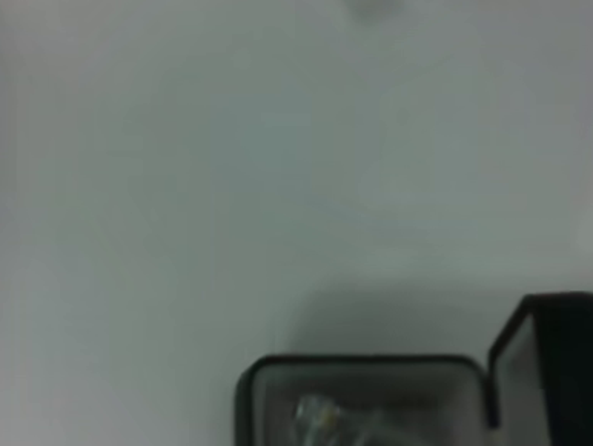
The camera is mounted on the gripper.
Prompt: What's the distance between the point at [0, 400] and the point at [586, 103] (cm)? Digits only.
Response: 20.0

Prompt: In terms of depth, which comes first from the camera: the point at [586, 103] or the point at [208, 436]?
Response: point at [208, 436]

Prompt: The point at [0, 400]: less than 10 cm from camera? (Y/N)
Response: N.

